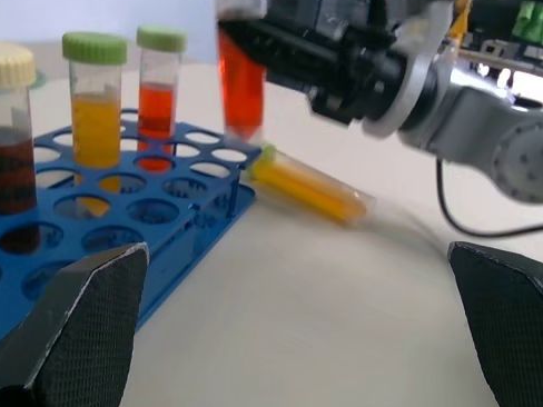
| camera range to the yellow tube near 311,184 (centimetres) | 36.8 |
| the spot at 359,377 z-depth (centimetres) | 21.9 |
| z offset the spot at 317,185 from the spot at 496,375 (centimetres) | 28.5 |
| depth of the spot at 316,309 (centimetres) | 25.9 |
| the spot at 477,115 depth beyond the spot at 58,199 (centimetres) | 5.7 |
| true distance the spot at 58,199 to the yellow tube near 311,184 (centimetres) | 20.0 |
